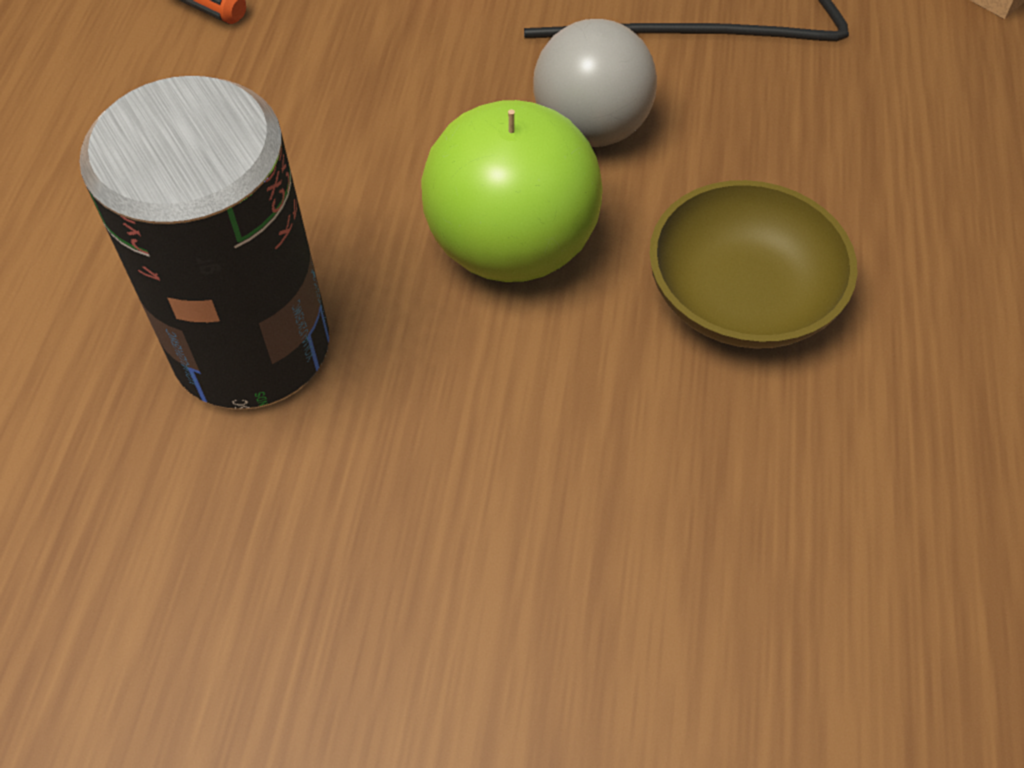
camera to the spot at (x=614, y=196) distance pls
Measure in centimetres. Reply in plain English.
Somewhere near 51.5 cm.
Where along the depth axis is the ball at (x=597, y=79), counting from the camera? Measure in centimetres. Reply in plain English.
It's 48.7 cm away.
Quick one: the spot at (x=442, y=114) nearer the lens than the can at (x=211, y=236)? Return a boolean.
False
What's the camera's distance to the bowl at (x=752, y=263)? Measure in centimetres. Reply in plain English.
The camera is 48.9 cm from the bowl at (x=752, y=263).
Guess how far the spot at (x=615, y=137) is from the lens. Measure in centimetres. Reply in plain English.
Somewhere near 50.8 cm.
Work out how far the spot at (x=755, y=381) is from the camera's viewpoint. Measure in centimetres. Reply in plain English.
46.0 cm or so.
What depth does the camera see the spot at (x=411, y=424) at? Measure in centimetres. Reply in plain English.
Estimated at 45.0 cm.
